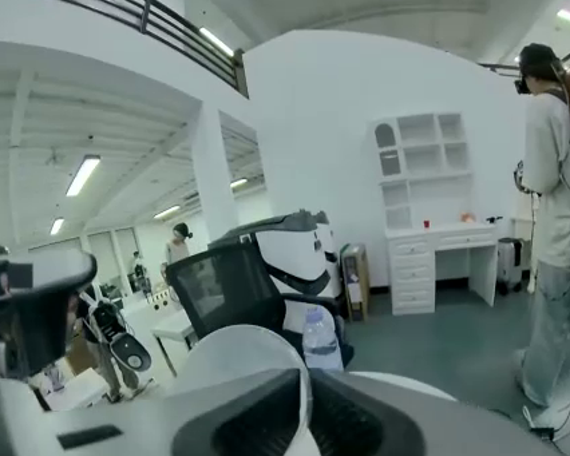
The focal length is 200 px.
Find the distance between the thin translucent plastic cup located at (225, 361) and the camera. Answer in a sentence.
The distance between the lens and the thin translucent plastic cup located at (225, 361) is 0.11m.
Of the surface at (127, 288) and the surface at (157, 126), which lies nearer to the camera? Answer in a sentence.
Between the surface at (127, 288) and the surface at (157, 126), the one that comes first in depth is the surface at (157, 126).
closest to cam between the surface at (123, 264) and the surface at (347, 320)? Answer in a sentence.
Of the two, the surface at (123, 264) and the surface at (347, 320), the one nearest the camera is the surface at (347, 320).
Tell me how far into the scene the surface at (300, 191) sits, measured from the camera. Answer in a sentence.
The range from the camera to the surface at (300, 191) is 2.42m.
In this picture, how far from the camera is the surface at (446, 233)? Answer in a sentence.
The surface at (446, 233) is at a depth of 1.36m.
Let me know the depth of the surface at (412, 104). Answer in a sentence.
By my estimate, the surface at (412, 104) is 1.80m from the camera.
